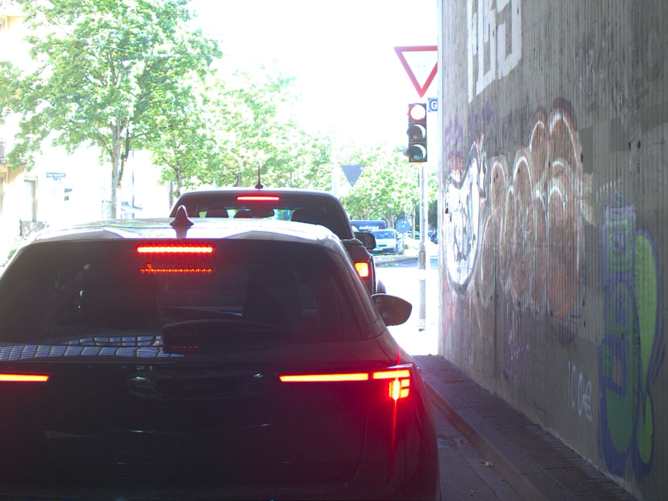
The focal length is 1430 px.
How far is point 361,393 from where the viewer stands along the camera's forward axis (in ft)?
14.5

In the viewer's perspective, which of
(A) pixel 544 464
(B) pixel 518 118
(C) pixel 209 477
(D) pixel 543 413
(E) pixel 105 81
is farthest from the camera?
(E) pixel 105 81

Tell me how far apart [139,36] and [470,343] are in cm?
4259

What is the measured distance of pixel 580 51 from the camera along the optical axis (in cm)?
902

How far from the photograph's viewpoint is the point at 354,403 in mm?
4275

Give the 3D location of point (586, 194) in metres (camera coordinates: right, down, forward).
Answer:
(1.56, -0.34, 8.87)

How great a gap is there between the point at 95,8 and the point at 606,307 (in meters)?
47.8

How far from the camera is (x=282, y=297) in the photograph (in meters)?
4.70

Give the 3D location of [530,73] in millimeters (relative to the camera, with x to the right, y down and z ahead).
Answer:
(1485, -1329, 10827)

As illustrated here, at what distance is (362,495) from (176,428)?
60 centimetres

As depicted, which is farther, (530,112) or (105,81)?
(105,81)

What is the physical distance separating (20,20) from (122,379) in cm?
6184

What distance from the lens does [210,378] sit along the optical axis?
4.30 m

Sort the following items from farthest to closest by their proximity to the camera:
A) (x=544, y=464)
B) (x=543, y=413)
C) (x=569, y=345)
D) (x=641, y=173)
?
(x=543, y=413) > (x=569, y=345) > (x=544, y=464) > (x=641, y=173)

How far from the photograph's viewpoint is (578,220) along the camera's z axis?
9.12m

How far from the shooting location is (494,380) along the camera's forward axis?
41.6ft

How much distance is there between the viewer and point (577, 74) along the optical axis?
357 inches

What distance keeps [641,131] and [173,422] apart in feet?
12.9

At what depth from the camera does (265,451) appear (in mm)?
4358

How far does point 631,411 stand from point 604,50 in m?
2.09

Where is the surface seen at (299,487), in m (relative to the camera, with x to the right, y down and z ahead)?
(-0.10, 0.70, 4.28)

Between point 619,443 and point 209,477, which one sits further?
point 619,443
